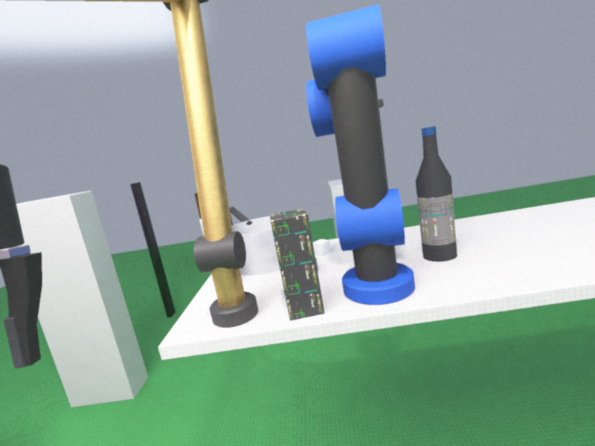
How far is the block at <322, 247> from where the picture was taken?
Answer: 38.2 inches.
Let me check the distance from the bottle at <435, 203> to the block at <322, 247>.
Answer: 13.1 inches.
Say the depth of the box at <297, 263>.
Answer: 24.5 inches.
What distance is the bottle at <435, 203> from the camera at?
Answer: 30.0 inches.
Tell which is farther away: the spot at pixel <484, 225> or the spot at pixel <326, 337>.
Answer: The spot at pixel <326, 337>.
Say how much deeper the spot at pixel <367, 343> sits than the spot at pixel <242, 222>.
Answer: 38.1 inches.
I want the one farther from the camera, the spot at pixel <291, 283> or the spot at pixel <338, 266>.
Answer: The spot at pixel <338, 266>.
